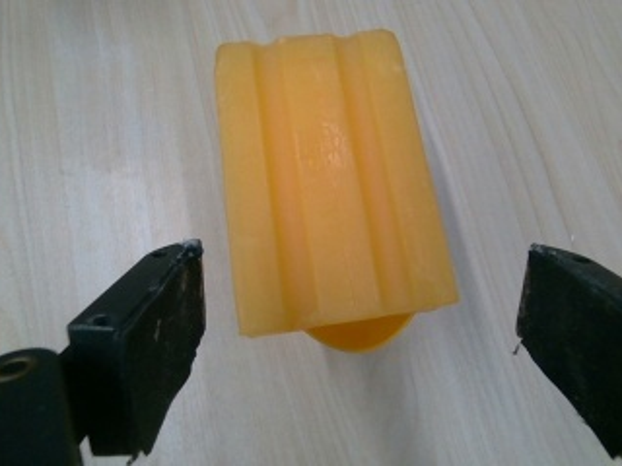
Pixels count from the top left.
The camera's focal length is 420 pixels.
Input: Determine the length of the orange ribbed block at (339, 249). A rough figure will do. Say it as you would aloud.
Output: one hundred eighteen millimetres
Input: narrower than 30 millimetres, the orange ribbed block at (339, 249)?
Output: no
